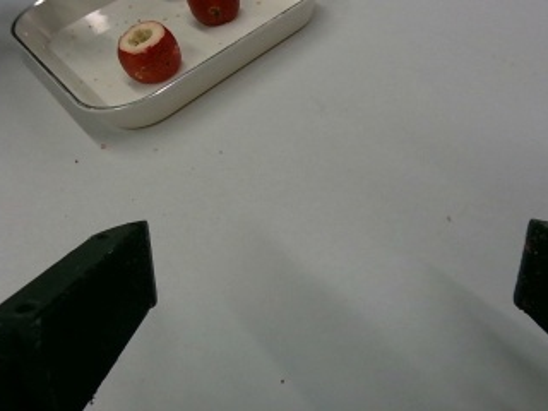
d(the spot at pixel 177,249, the spot at pixel 365,288) (mm) = 70
measured depth of the spot at pixel 369,76 (mm) = 179
the spot at pixel 499,259 vs the spot at pixel 177,249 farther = spot at pixel 177,249
viewer distance to the spot at pixel 101,170 (mm) = 174
the spot at pixel 365,288 distance from lens (mm) = 119
the spot at pixel 326,119 distance from viewpoint (mm) = 167
line length the spot at pixel 405,389 to the spot at pixel 499,259 (mm) = 52
the spot at pixel 405,389 camera range (mm) = 100
